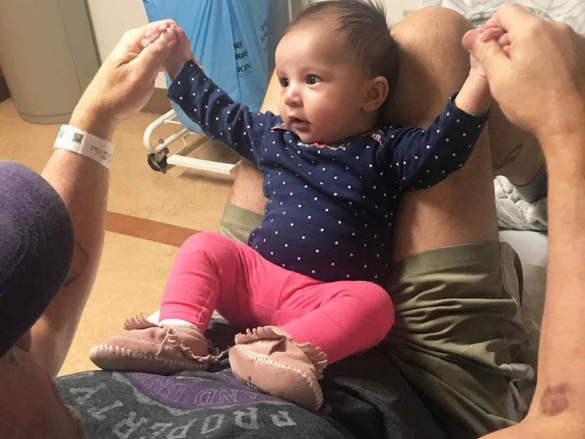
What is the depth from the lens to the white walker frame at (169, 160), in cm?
230.1
